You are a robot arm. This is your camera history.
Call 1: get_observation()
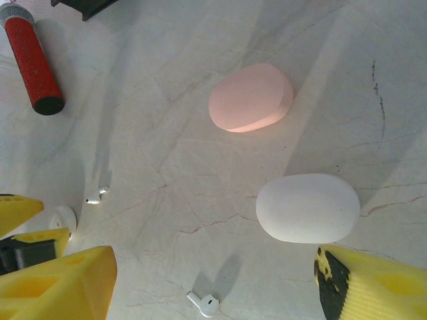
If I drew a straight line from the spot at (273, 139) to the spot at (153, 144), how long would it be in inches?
approx. 5.1 inches

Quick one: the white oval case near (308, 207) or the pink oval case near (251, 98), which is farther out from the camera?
the pink oval case

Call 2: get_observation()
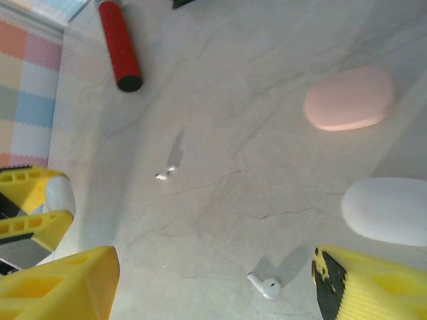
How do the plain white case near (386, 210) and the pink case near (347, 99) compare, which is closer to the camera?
the plain white case

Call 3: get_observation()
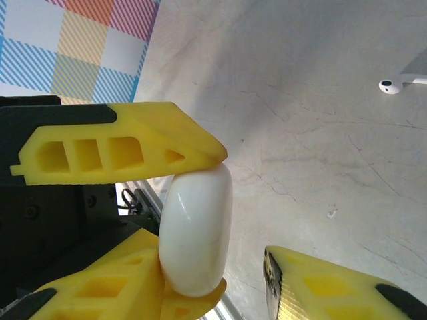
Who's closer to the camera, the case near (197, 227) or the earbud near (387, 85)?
the case

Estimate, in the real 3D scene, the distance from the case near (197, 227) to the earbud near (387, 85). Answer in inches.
approx. 7.8 inches

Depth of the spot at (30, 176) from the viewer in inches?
approx. 3.2 inches

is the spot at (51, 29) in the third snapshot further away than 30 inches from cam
no

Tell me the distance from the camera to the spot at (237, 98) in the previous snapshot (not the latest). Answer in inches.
approx. 11.2 inches

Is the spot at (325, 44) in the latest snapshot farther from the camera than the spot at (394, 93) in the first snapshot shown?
yes

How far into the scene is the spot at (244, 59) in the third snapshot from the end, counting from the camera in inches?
approx. 8.2 inches

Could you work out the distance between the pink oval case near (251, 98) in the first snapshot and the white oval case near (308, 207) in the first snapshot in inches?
approx. 3.1 inches

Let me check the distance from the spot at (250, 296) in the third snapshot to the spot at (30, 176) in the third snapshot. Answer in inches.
approx. 10.9 inches

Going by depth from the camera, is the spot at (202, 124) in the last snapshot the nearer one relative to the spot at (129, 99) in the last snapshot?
yes

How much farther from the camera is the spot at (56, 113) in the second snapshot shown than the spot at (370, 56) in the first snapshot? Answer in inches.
21.2 inches

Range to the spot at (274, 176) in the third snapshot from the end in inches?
approx. 7.5 inches

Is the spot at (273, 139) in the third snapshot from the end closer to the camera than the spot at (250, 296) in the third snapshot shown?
yes

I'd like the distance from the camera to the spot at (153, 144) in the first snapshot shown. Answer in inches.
approx. 10.6 inches

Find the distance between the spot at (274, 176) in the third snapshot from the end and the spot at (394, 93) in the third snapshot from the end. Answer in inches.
approx. 3.5 inches

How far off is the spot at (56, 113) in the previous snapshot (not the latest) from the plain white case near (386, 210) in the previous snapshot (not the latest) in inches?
approx. 30.0 inches

